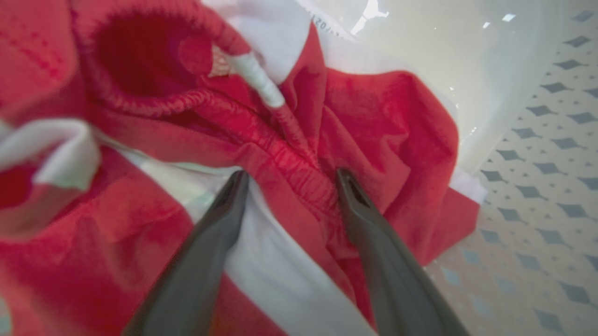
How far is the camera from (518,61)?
0.334ft

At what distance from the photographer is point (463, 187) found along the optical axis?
0.340 feet

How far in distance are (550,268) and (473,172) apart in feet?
0.156

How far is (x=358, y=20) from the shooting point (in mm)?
101

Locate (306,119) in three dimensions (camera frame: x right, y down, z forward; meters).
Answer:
(0.004, -0.017, 0.096)

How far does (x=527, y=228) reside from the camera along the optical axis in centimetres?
8.1

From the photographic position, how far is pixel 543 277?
0.070m

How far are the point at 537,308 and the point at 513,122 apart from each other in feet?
0.249

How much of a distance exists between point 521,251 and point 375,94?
8.0 cm

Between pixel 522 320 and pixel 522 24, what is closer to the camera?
pixel 522 320

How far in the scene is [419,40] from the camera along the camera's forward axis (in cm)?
10.5

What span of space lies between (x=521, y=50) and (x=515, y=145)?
0.149 feet

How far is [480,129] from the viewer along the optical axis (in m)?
0.110

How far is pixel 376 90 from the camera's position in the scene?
0.324ft

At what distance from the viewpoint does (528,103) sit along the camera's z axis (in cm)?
9.8

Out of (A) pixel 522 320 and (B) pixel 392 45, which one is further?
(B) pixel 392 45

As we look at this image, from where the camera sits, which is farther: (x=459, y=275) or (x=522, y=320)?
(x=459, y=275)

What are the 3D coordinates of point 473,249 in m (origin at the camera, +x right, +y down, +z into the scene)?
(0.073, 0.037, 0.092)

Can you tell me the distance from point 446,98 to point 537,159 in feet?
0.144

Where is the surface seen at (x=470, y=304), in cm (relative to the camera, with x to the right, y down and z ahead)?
(6.5, 5.5, 8.3)
